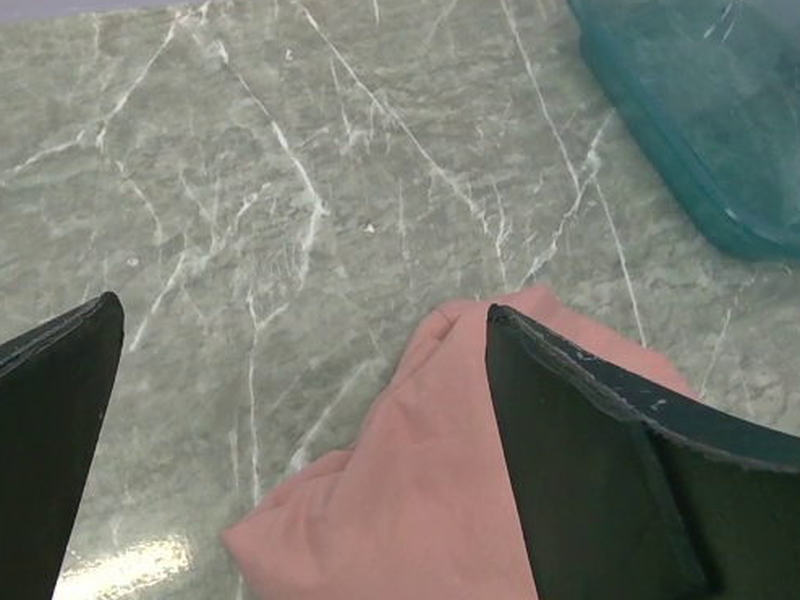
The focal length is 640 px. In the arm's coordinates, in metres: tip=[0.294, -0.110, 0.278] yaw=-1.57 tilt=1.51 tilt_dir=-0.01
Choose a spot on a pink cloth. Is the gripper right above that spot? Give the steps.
Pink cloth: at (399, 532)
Where the gripper would land: (248, 533)
Error right in the image ~ 0.080 m
Error up in the image ~ -0.002 m
Image right, in the arm's axes = (cos(yaw), sin(yaw)) = (cos(-1.57), sin(-1.57)) = (0.001, -1.000)
Image up, in the arm's axes = (-sin(yaw), cos(yaw)) = (1.000, 0.001)
Move = error right * image right + error up * image up = 0.080 * (0.001, -1.000) + (-0.002) * (1.000, 0.001) = (-0.002, -0.080) m
New position = tip + move = (0.294, -0.110) + (-0.002, -0.080) = (0.292, -0.190) m
Length of the move = sqrt((-0.002)**2 + (-0.080)**2) = 0.080 m
Lined up (within 0.02 m)? 0.080 >= 0.02, so no
